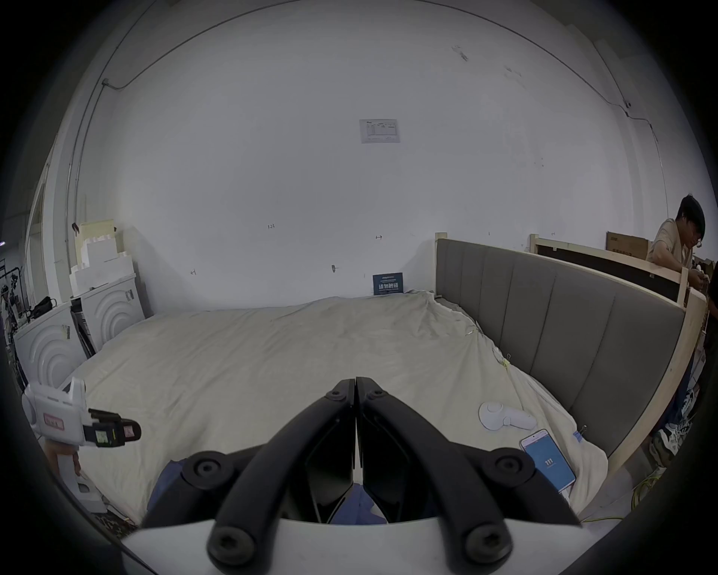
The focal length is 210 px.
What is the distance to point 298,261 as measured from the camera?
3.944ft

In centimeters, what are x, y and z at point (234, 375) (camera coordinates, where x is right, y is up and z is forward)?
(-39.5, -27.5, 56.0)

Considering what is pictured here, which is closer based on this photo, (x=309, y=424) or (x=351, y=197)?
(x=309, y=424)

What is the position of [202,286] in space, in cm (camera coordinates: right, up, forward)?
(-106.8, 0.8, 119.7)

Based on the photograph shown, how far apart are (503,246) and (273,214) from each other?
4.950 feet

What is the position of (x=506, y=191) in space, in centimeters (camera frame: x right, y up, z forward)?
(101.2, 66.1, 113.7)

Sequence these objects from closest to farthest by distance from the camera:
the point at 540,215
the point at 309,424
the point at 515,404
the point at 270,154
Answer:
1. the point at 309,424
2. the point at 515,404
3. the point at 270,154
4. the point at 540,215

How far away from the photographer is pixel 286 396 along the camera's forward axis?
49.1cm

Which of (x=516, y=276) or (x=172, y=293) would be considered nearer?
(x=516, y=276)

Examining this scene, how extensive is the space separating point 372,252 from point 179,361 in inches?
43.39

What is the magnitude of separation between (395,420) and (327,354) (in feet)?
2.088

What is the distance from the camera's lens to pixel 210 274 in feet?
3.874

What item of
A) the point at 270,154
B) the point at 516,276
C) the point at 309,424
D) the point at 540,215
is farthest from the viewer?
the point at 540,215

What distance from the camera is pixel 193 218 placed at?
107.4cm

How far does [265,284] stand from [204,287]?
479 millimetres

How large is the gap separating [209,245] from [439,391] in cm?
144.4

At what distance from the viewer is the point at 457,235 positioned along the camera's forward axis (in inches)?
47.66

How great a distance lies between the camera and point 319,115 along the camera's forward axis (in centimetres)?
96.5

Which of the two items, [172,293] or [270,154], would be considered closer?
[270,154]

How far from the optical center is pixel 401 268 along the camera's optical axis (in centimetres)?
124.8

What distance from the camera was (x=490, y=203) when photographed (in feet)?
3.798

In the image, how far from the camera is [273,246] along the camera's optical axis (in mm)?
1167

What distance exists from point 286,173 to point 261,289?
70.7 cm
